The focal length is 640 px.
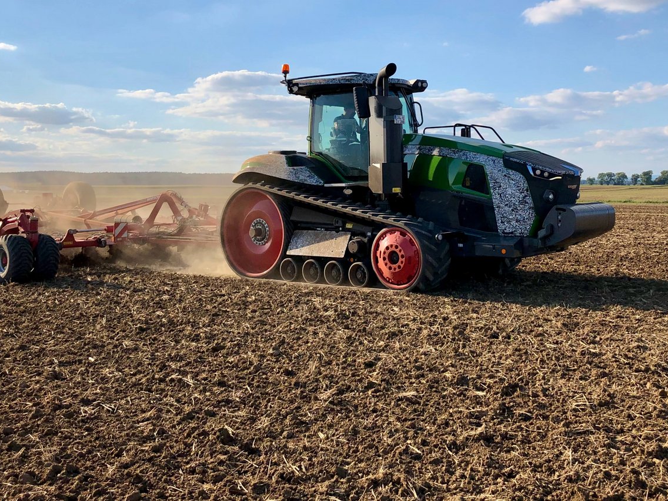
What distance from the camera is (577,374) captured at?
205 inches

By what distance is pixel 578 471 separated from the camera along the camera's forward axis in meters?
3.71

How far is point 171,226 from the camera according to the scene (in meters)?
13.8

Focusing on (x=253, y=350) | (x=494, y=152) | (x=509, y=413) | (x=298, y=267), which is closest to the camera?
(x=509, y=413)

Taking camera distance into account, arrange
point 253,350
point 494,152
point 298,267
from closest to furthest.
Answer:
point 253,350
point 494,152
point 298,267

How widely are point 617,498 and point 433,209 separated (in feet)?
18.6

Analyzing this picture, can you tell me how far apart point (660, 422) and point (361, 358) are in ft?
7.77

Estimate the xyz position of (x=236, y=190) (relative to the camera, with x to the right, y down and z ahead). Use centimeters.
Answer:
(-160, -98, 1059)

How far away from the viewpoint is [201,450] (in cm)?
407

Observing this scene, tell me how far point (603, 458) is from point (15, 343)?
5.57 metres

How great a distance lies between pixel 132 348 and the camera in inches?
245

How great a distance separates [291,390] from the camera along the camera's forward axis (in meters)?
4.98

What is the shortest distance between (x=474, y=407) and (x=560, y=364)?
4.17ft

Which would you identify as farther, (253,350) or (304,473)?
(253,350)

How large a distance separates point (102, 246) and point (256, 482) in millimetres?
8896

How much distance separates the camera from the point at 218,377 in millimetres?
5301

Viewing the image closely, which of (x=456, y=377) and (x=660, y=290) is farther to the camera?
(x=660, y=290)

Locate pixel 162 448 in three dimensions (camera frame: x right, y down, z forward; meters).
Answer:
(-1.09, 1.27, 4.10)

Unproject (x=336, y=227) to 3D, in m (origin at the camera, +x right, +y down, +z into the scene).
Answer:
(0.04, -0.33, 9.43)

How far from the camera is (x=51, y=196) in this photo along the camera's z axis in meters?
17.3

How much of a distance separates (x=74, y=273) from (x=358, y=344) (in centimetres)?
669

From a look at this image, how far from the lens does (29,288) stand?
9586 millimetres

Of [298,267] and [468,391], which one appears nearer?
[468,391]
